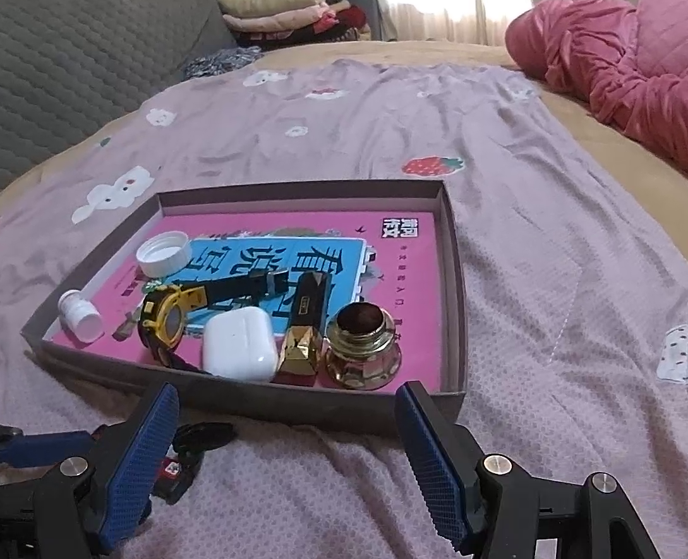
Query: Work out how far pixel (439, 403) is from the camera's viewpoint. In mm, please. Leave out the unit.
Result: 168
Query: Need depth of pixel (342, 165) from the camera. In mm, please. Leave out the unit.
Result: 459
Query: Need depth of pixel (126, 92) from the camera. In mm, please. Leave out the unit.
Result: 984
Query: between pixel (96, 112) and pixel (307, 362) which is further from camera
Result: pixel (96, 112)
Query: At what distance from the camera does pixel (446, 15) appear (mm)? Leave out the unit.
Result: 2216
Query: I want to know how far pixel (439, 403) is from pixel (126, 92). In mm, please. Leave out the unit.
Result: 1262
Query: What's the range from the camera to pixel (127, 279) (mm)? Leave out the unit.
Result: 311
